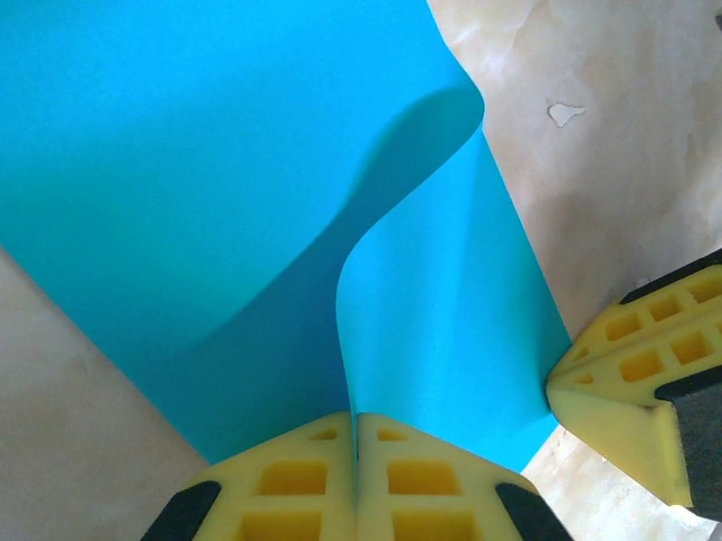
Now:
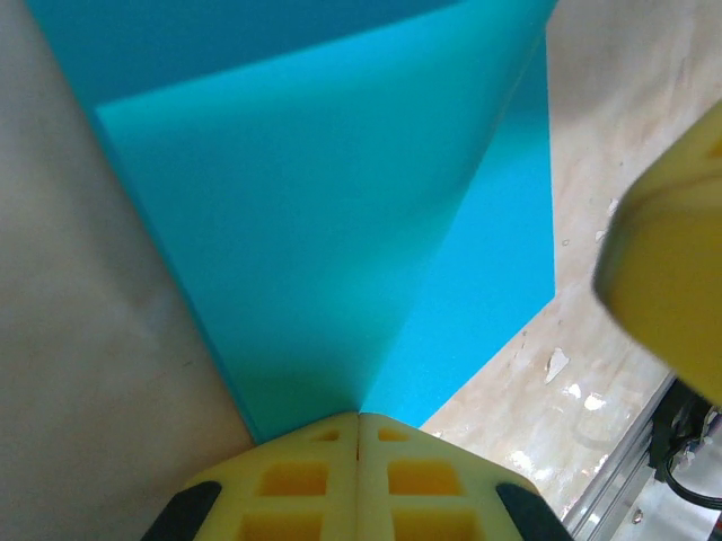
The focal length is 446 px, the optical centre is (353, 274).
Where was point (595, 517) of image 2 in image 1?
out of view
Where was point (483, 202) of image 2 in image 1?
[490, 327]
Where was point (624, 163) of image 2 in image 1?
[643, 245]
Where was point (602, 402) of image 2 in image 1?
hidden
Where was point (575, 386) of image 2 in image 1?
hidden
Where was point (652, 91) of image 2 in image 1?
[659, 175]
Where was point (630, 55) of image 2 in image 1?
[621, 158]
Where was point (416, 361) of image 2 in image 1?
hidden
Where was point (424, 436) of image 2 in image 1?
on the gripper
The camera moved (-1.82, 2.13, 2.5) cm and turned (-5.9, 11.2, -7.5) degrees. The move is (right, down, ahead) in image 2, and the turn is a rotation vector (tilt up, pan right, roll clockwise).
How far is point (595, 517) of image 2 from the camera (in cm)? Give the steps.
Match in image 1: out of view, so can't triangulate
Estimated depth ≈ 23.1 cm
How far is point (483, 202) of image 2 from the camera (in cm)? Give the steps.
Match in image 1: (490, 327)
Lens distortion: small
Without the rotation = (490, 327) rotated by (5.9, -11.2, 7.5) degrees = (394, 291)
Shift in x = 394 - 483 = -89 px
Pixels from centre = 394 - 353 = 41 px
Depth = (focal length · move right - pixels from centre · move ahead) / shift = (446 · (-1.82) - 41 · 2.5) / (-89) = (-811.72 - 102.5) / (-89) = -914.22 / (-89) = 10.3 cm
